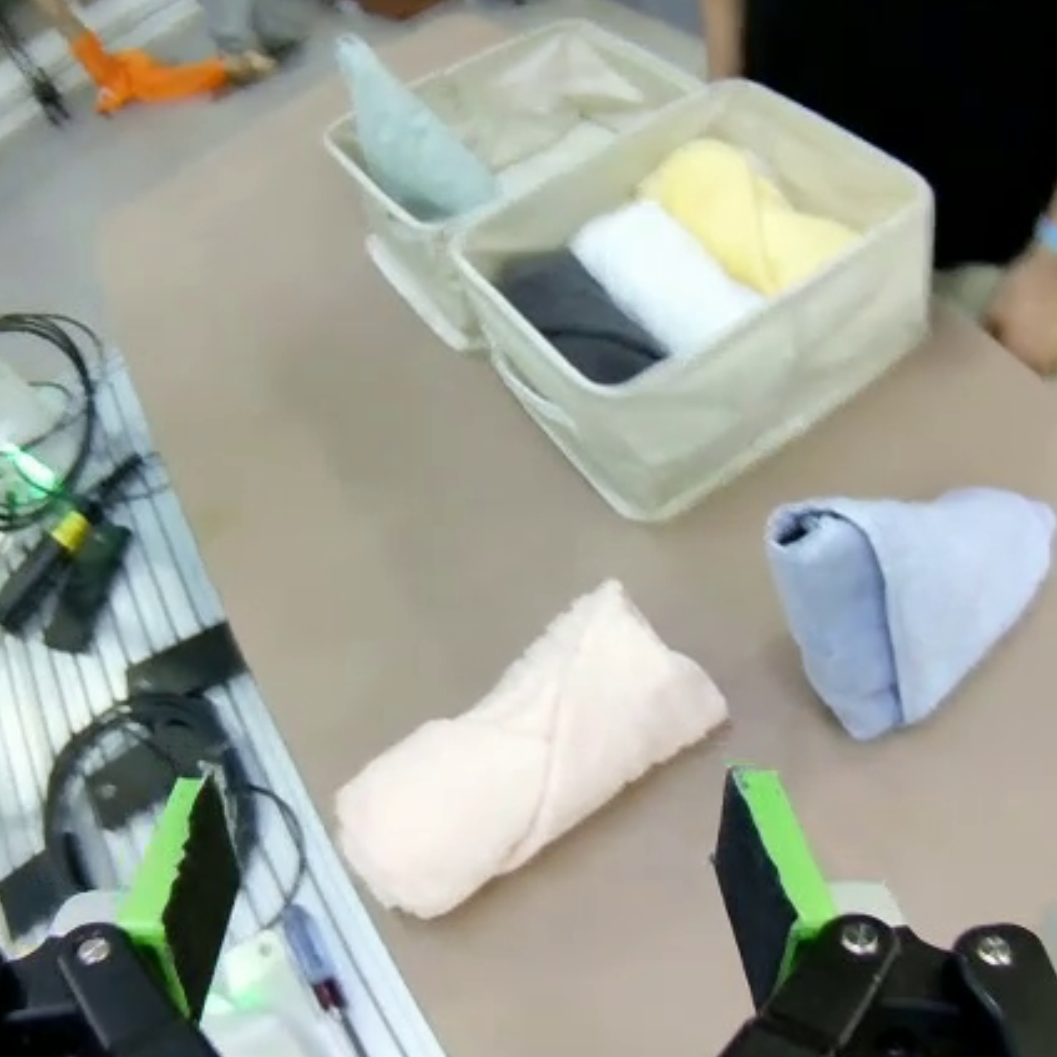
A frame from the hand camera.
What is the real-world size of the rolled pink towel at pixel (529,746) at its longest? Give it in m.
about 0.210 m
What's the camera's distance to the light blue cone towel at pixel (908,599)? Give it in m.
about 0.397 m
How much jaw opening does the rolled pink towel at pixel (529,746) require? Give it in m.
about 0.088 m
